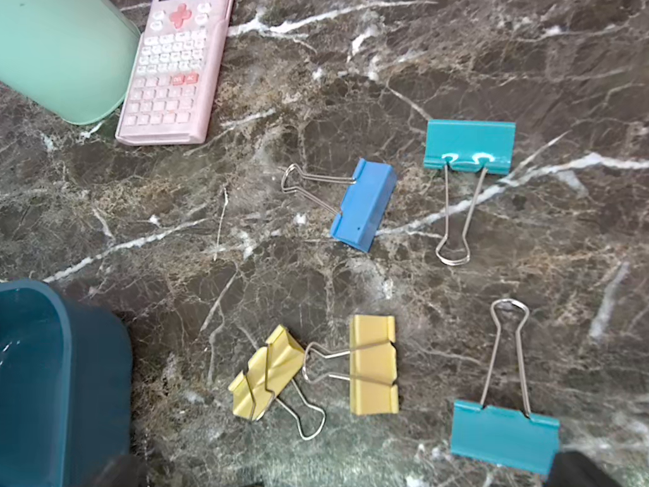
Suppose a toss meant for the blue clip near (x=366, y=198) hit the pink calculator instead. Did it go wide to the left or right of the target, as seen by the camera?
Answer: Left.
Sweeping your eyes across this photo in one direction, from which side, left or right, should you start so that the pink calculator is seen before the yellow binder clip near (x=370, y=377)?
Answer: Left.
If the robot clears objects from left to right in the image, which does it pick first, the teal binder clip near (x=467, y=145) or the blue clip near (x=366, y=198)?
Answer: The blue clip.
